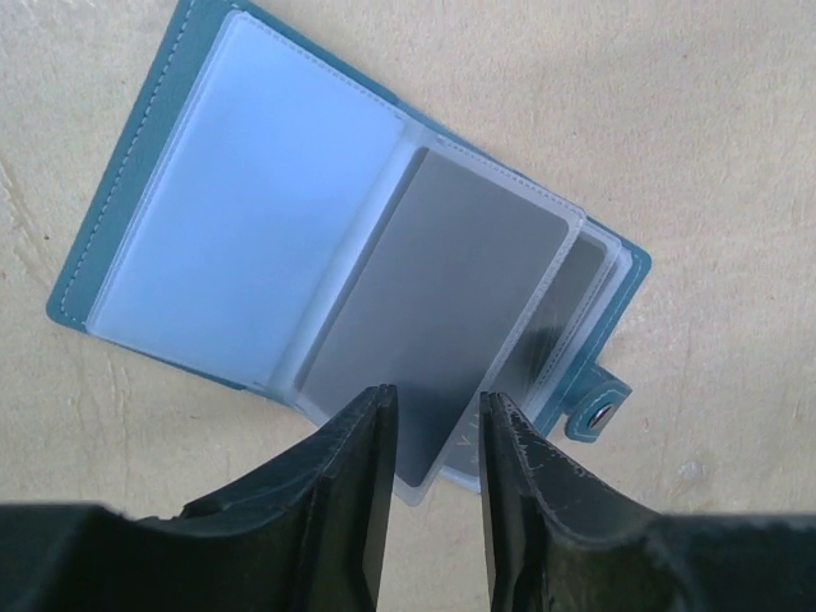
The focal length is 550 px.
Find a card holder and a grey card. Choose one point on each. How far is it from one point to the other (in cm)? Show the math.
Card holder: pixel (297, 213), depth ≈ 16.4 cm
Grey card: pixel (463, 258), depth ≈ 15.6 cm
Offset across the image ≈ 5.1 cm
Depth offset = 16.4 - 15.6 = 0.8 cm
Total distance = √(offset across the image² + depth offset²) = √(5.1² + 0.8²) = 5.2 cm
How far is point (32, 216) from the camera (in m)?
0.161
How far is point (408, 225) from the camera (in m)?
0.162
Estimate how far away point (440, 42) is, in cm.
16.5
